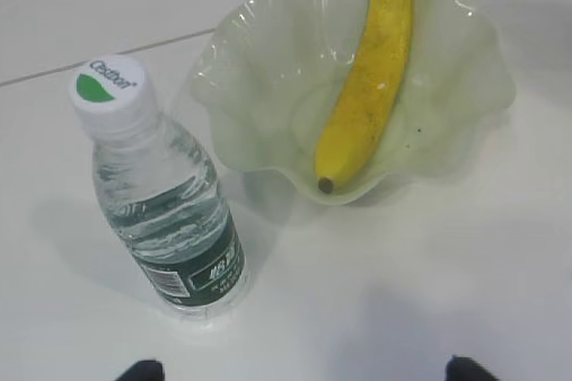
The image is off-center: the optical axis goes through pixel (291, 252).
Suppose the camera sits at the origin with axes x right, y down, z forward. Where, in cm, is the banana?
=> [4.2, -8.5, 37.5]
